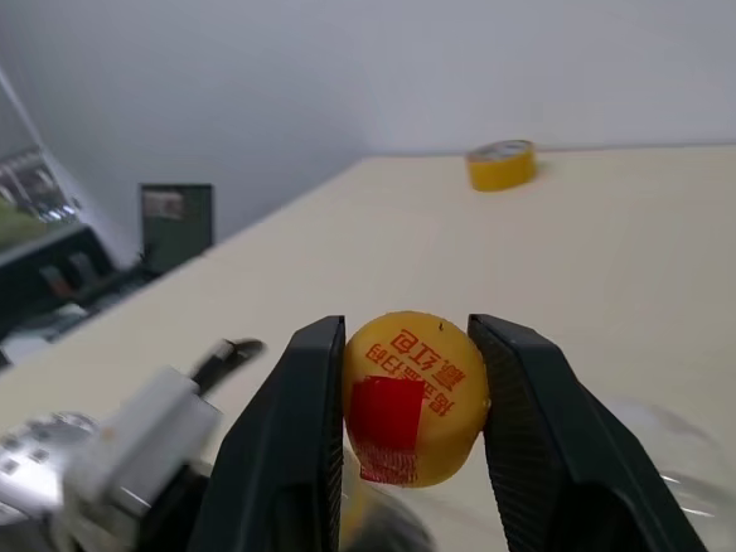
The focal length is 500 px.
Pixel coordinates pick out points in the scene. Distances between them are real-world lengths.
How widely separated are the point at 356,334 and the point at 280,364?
0.061 ft

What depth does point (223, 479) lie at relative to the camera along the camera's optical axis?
0.059 metres

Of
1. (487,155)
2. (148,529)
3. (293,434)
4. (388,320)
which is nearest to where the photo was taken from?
(293,434)

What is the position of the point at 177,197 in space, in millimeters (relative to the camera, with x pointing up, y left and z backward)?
(155, 376, -985)

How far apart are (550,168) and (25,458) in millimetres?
622

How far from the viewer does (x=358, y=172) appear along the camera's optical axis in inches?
34.52

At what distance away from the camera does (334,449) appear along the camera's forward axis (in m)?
0.068

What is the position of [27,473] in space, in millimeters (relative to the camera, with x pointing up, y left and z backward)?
(-84, 145, -208)

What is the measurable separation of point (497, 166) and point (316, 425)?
0.598 m

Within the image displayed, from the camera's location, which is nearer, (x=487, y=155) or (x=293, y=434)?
(x=293, y=434)

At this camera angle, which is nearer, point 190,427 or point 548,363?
point 548,363

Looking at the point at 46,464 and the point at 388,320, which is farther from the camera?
the point at 46,464

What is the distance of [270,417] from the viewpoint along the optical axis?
2.60 inches

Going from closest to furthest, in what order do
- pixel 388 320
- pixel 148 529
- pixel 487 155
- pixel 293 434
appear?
pixel 293 434
pixel 388 320
pixel 148 529
pixel 487 155

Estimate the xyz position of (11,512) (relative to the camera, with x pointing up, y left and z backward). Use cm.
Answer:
(-9.7, 14.5, -19.9)

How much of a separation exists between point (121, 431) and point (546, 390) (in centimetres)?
12.9

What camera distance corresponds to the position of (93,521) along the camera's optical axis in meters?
0.151

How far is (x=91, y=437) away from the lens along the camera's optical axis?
147 mm

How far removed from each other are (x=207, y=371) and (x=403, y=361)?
124 millimetres

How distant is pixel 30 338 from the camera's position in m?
0.978

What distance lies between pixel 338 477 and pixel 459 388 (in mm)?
24

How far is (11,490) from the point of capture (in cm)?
20.3

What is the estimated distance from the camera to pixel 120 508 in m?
0.144
